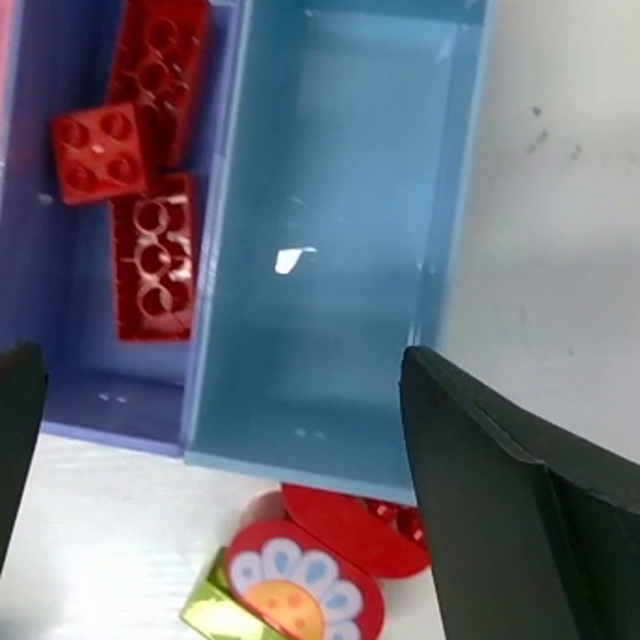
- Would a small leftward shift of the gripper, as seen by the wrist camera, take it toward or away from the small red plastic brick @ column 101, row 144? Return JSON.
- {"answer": "toward"}
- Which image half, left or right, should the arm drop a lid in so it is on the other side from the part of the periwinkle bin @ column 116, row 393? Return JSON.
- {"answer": "right"}
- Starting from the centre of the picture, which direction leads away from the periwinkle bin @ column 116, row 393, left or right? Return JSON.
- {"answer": "right"}
